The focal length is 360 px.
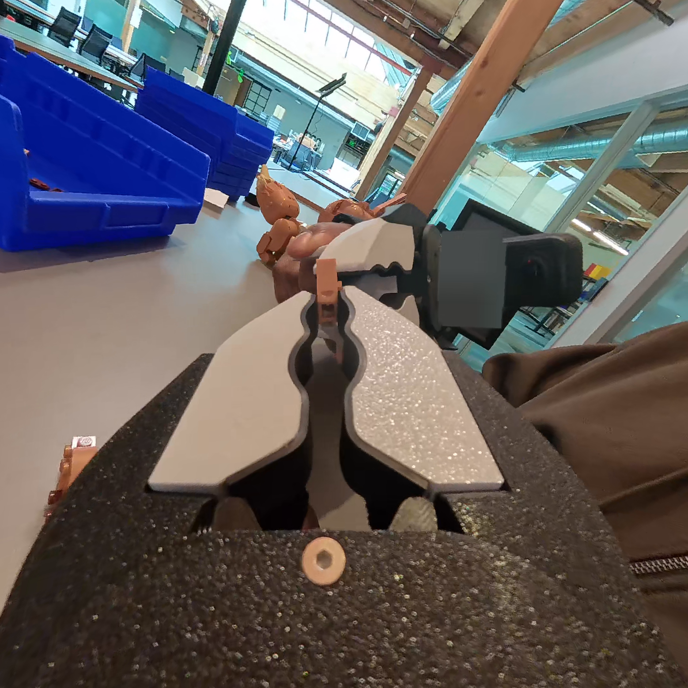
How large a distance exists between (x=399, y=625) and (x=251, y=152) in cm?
108.3

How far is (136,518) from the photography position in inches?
2.33

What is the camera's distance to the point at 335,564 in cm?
5.4

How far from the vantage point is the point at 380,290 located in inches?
8.69

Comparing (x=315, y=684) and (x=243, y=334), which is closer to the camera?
(x=315, y=684)

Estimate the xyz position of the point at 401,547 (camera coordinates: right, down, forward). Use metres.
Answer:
(0.008, 0.029, 0.054)

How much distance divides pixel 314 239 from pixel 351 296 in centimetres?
7.9

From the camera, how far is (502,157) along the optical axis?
4876 mm

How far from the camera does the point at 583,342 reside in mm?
2066

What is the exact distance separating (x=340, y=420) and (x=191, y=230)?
1.118 ft

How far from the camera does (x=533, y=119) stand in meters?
3.941

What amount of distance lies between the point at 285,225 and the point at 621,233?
17.383ft

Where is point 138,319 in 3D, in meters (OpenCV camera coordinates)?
(-0.155, -0.020, 0.258)

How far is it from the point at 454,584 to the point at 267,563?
2.5 cm

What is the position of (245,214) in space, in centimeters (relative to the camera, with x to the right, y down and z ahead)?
(-19.6, -25.5, 66.7)

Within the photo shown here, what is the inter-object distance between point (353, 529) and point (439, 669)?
0.614ft

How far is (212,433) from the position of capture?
7.3cm

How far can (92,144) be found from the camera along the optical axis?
1.278 ft

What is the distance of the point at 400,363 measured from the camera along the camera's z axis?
92mm
